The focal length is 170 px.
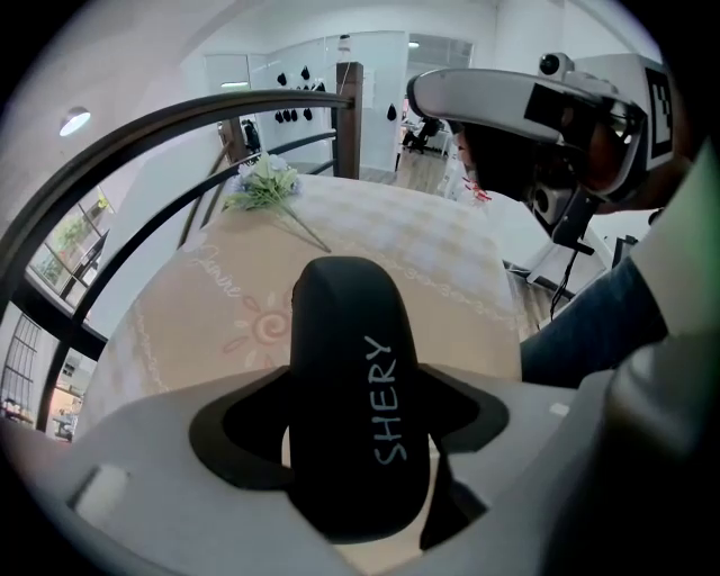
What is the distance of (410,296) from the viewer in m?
0.21

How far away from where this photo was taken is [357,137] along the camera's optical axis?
1.06m

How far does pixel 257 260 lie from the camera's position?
0.24 meters

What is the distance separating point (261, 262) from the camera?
0.23m

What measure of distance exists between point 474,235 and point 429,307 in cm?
21.4

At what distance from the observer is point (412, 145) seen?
3.54m

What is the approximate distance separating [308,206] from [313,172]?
0.66m

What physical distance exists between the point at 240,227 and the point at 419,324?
13.96 inches

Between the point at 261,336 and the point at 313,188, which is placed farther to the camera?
the point at 313,188

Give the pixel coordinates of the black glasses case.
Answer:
(358, 404)

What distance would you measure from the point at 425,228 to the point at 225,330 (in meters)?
0.35

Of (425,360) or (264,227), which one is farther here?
(264,227)

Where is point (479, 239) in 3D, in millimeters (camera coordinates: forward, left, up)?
(284, -244, 91)

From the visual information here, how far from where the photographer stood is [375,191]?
1.239ft

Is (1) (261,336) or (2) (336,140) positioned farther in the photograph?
(2) (336,140)

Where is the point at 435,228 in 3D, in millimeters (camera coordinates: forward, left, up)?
(294, -151, 107)

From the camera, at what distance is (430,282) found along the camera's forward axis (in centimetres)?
21.9

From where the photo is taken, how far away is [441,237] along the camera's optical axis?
0.28 meters
